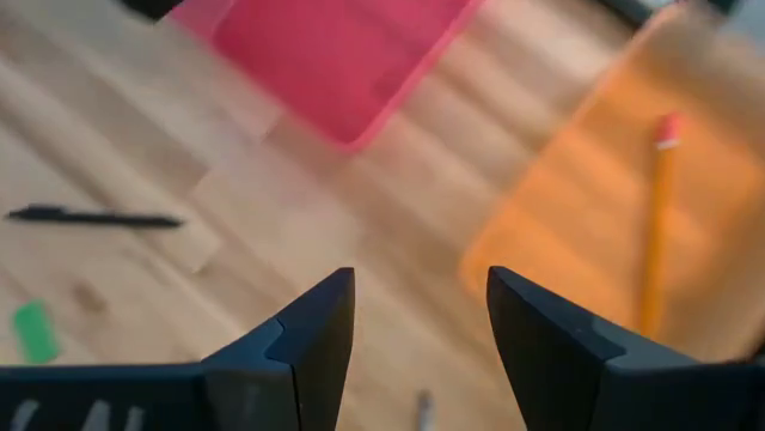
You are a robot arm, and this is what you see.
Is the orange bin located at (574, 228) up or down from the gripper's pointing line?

down

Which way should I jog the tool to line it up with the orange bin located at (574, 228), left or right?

right

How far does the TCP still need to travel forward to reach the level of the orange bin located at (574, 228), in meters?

0.209

